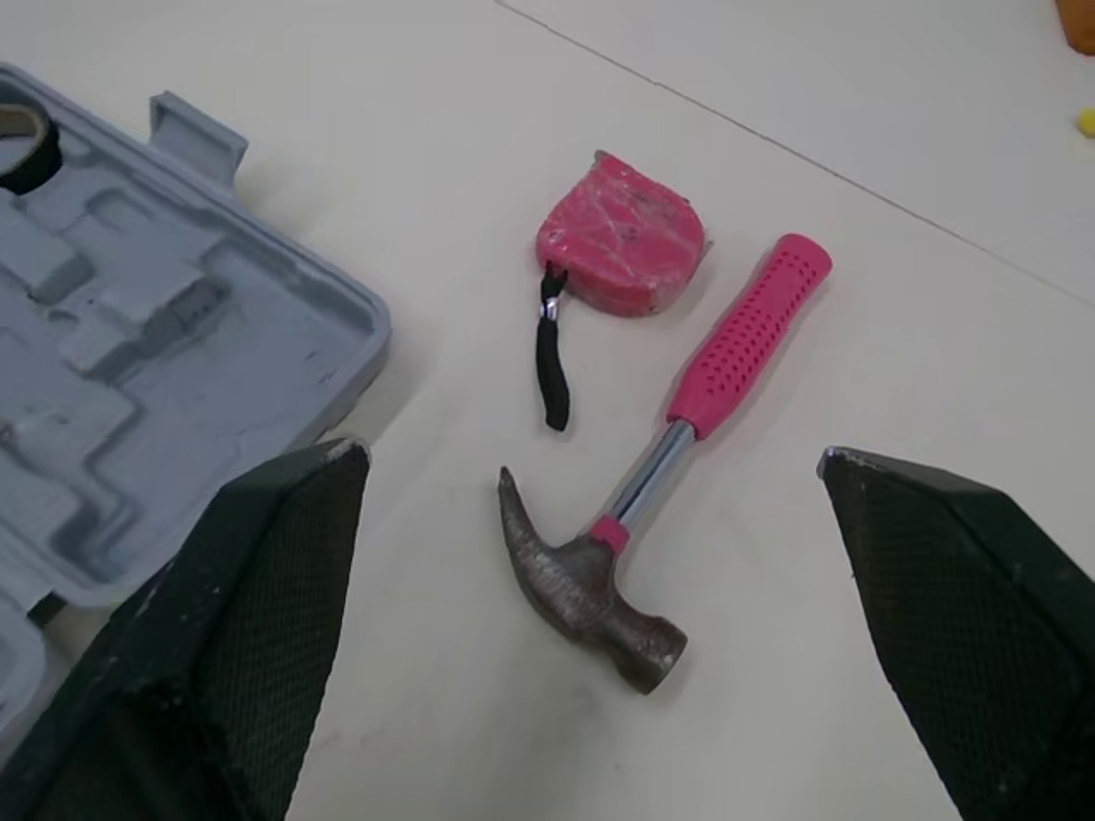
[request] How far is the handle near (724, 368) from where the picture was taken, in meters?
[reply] 0.230 m
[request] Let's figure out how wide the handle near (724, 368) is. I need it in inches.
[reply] 0.8 in
